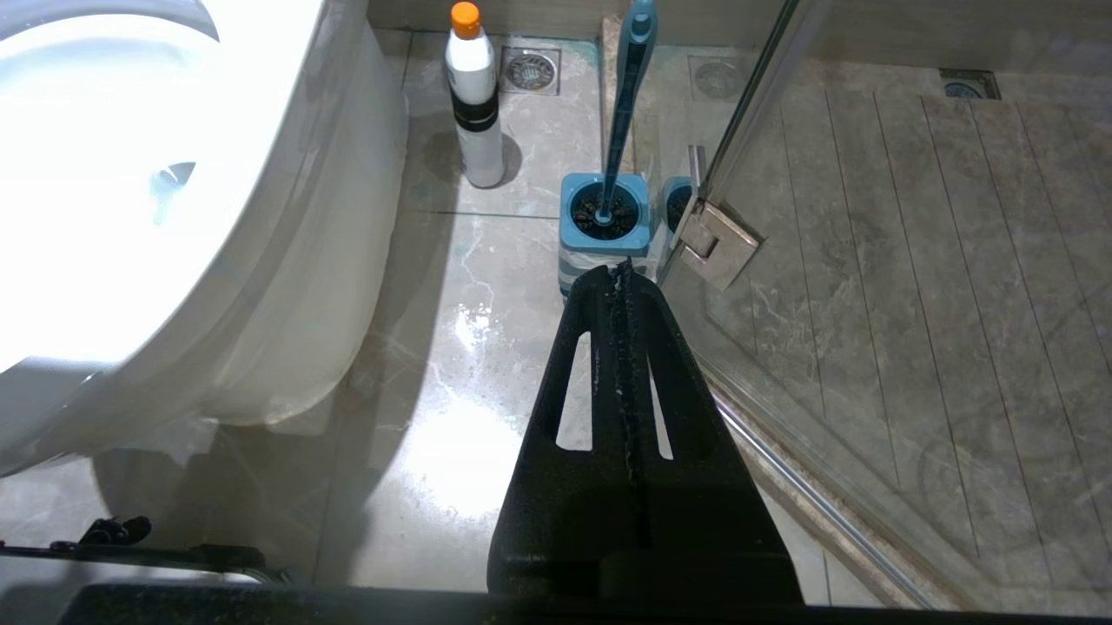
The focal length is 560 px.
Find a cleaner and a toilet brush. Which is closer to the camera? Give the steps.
Cleaner: at (473, 96), depth ≈ 68.0 cm
Toilet brush: at (624, 114), depth ≈ 48.3 cm
Compare the depths: 48.3 < 68.0
Closer to the camera: toilet brush
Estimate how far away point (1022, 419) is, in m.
0.449
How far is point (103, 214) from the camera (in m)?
0.558
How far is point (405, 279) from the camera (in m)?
0.776
